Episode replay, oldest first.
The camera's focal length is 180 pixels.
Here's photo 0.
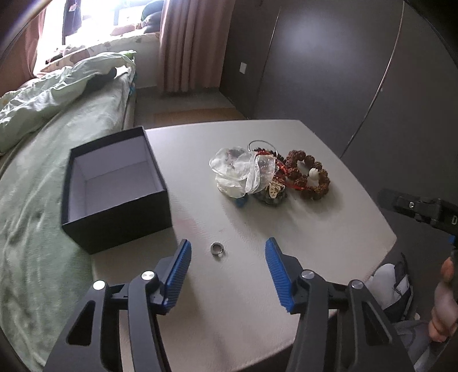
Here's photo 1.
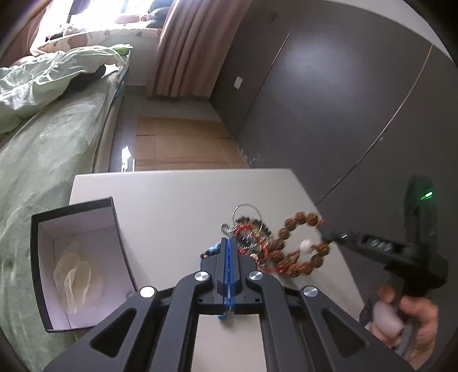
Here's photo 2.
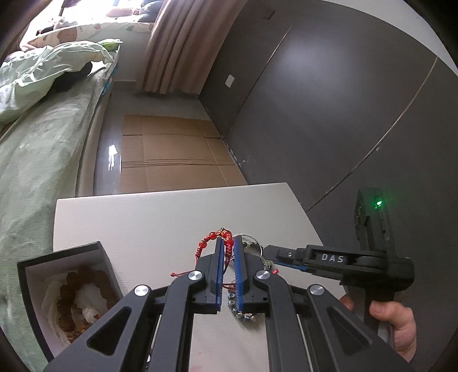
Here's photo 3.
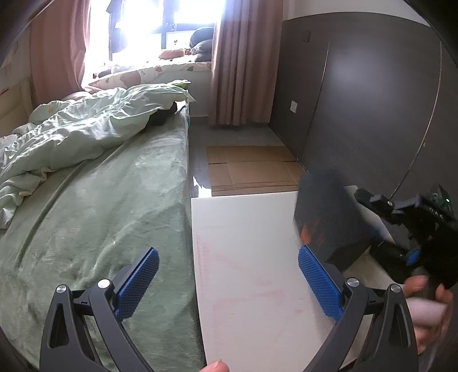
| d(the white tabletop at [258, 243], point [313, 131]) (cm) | 106.2 |
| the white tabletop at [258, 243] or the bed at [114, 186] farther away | bed |
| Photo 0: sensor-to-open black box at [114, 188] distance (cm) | 19.1 |
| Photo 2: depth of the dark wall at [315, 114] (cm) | 62.9 |
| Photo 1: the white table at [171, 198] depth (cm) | 24.5 |
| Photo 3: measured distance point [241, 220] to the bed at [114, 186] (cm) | 30.2 |
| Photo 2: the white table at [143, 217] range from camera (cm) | 21.0 |
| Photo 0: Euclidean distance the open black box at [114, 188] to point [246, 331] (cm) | 21.8 |
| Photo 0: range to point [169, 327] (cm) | 11.5 |
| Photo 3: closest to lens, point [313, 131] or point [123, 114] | point [123, 114] |
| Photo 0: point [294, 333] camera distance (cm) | 12.2 |
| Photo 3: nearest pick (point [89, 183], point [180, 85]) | point [89, 183] |
